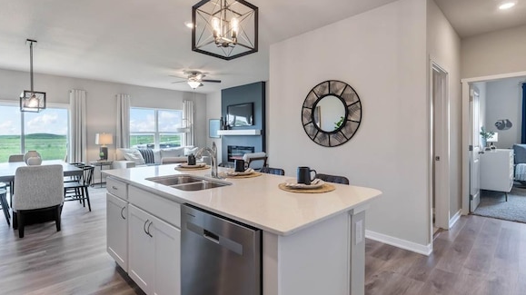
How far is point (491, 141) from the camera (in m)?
5.79
